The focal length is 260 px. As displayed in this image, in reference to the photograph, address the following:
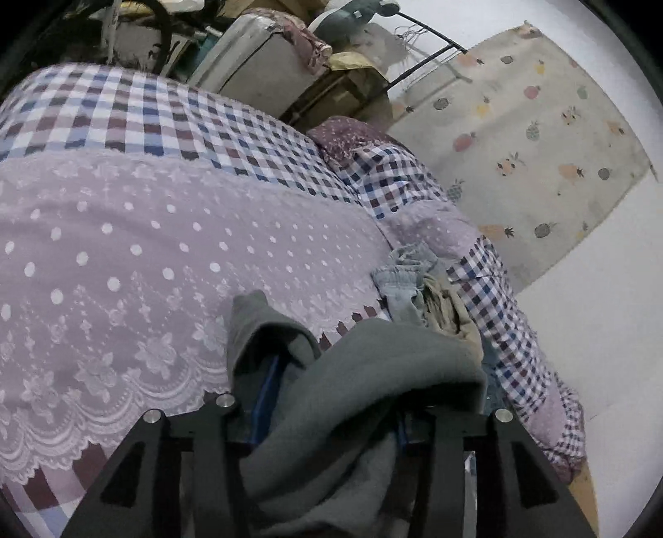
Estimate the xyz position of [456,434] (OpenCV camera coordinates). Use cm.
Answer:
(4.1, 4.6, 6.3)

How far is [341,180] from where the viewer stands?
2.308 feet

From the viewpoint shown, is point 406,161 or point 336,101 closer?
point 406,161

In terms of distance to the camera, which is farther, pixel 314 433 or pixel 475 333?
pixel 475 333

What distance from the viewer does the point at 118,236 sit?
13.2 centimetres

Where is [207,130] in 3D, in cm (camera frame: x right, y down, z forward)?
(-18.4, -24.3, 31.1)

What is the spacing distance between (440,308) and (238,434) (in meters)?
0.470

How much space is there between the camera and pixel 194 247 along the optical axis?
182 millimetres

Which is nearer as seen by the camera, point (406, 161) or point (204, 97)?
point (204, 97)

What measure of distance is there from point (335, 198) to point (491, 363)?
655 mm

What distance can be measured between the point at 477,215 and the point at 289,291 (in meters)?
1.139

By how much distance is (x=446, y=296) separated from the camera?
536 mm

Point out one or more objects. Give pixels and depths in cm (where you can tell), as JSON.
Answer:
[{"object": "fruit-print mat", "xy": [539, 145]}, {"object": "bed", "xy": [145, 257], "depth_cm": 14.3}, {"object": "dark grey garment", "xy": [365, 373]}, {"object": "suitcase", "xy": [257, 62]}]

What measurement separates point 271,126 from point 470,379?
0.648m

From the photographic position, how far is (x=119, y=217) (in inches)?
5.39

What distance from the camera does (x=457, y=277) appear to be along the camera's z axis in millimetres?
679

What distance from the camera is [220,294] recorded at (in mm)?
178

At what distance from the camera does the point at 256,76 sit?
2.272 ft
